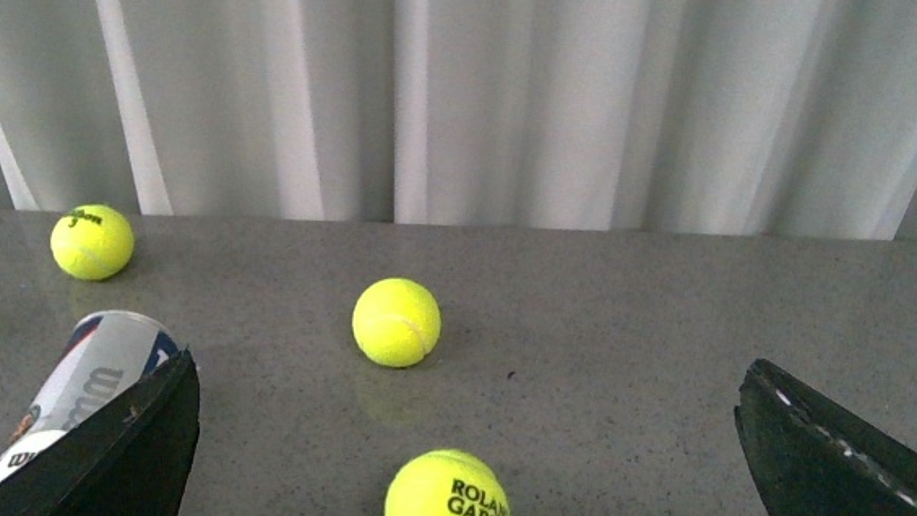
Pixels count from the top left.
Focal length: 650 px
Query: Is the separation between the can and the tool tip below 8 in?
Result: No
